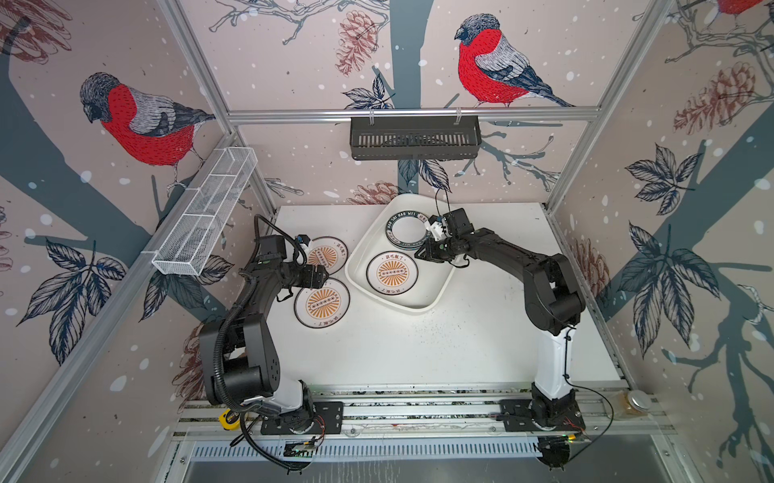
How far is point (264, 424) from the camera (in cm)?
73.8
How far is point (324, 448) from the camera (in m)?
0.714
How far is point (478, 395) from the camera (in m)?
0.803
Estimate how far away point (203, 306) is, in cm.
86.1
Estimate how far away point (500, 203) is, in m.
1.253
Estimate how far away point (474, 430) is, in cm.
73.6
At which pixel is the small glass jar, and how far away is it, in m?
(633, 403), 0.673 m
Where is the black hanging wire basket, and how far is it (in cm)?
(389, 140), 106.9 cm
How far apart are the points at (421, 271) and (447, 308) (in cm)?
15.2
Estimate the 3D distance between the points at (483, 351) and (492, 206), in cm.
62.6
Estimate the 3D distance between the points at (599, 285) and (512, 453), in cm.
60.5
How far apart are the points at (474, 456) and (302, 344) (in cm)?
54.7
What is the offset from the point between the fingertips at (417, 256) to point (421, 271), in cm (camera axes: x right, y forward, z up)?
1.9, 5.3, -5.8
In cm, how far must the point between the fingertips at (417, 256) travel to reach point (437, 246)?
11.5
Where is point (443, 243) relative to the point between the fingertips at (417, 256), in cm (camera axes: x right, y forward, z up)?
7.1, -10.4, 4.6
